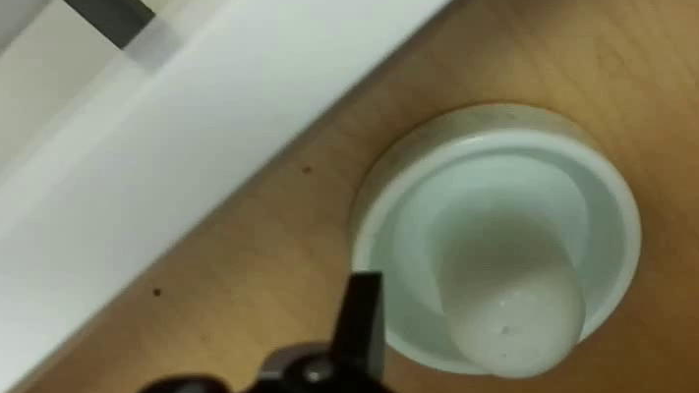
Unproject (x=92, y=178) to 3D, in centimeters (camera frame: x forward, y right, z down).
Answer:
(11.1, -3.7, -0.3)

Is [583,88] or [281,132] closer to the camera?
[281,132]

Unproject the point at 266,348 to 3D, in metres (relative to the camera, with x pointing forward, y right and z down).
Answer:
(0.285, -0.031, 0.059)

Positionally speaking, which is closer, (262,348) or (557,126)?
(557,126)

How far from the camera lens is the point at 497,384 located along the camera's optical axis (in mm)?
300

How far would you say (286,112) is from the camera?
10.6cm

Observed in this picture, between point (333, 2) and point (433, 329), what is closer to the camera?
point (333, 2)

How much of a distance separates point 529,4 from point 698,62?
63 mm

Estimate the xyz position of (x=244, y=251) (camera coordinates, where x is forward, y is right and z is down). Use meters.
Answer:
(0.264, -0.037, 0.020)

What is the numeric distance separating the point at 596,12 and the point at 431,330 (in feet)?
0.41

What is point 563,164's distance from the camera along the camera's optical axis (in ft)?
0.77

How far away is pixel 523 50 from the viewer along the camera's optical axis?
23.0 cm

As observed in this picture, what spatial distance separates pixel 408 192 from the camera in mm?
235

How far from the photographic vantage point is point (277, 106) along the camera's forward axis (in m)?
0.11

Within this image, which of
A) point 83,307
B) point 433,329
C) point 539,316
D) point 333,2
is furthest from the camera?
point 433,329

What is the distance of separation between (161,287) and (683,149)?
19.5 cm

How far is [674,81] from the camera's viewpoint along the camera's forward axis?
0.23m

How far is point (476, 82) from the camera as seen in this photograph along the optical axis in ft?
0.77

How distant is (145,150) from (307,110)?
0.94 inches

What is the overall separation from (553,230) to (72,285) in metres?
0.17

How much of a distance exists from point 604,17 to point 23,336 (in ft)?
0.61

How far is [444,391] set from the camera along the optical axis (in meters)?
0.30

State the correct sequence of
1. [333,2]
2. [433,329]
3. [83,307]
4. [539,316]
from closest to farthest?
[333,2], [83,307], [539,316], [433,329]
